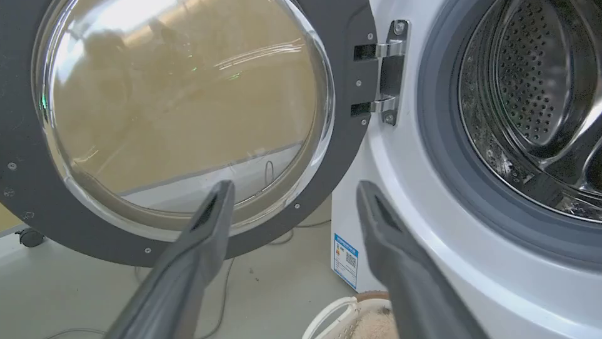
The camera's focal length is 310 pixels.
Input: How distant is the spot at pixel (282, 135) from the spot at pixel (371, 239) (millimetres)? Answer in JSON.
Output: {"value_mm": 305}
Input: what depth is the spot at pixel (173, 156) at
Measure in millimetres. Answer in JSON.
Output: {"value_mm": 343}
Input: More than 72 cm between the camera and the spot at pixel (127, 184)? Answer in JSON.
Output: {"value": false}
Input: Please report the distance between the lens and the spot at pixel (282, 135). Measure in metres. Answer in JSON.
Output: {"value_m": 0.383}
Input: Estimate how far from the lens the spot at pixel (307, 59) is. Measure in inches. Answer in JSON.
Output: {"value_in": 14.0}
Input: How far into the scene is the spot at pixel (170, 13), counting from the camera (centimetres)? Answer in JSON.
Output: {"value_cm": 28.4}
